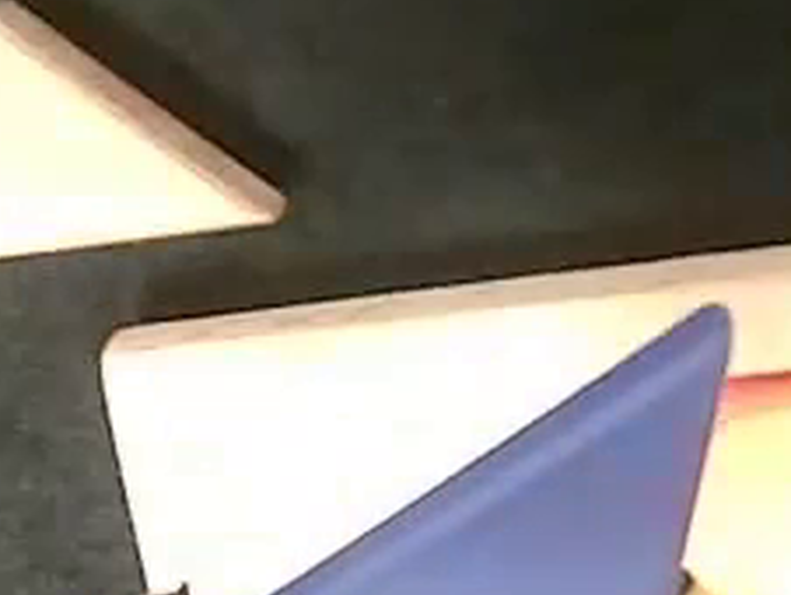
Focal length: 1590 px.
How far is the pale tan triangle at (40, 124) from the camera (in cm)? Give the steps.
Real size ≈ 2.3 cm
Endpoints: (26, 12), (57, 251)
Size in pixels = √((57 - 26)² + (251 - 12)²) = 241 px
Depth = focal length · real size / size in pixels = 1590 · 2.3 / 241 = 15.2 cm
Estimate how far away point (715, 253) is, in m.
0.156
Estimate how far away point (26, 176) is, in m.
0.154
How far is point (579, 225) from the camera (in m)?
0.156
